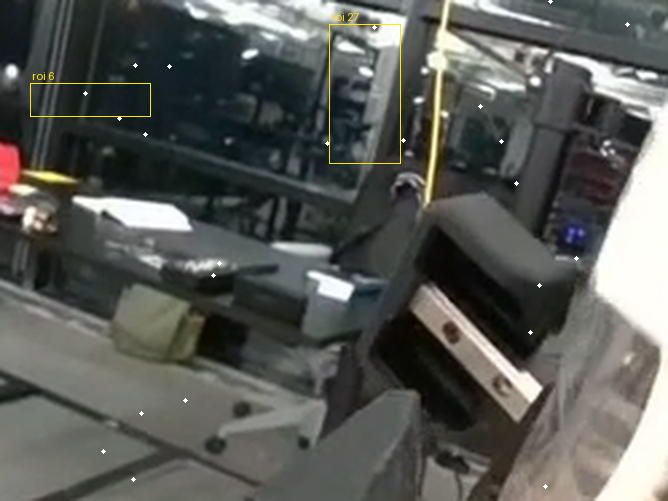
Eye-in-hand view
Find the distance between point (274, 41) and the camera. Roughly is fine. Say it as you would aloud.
thirteen feet
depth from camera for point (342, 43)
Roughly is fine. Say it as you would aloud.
twelve feet
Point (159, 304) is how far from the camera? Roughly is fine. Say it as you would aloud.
thirteen feet
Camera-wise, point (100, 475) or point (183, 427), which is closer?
point (100, 475)
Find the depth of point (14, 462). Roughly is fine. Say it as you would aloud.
nine feet
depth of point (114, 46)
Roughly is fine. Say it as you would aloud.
fourteen feet
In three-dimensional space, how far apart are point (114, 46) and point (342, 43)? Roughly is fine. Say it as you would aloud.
four feet
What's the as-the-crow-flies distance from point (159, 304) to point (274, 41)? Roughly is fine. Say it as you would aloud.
four feet
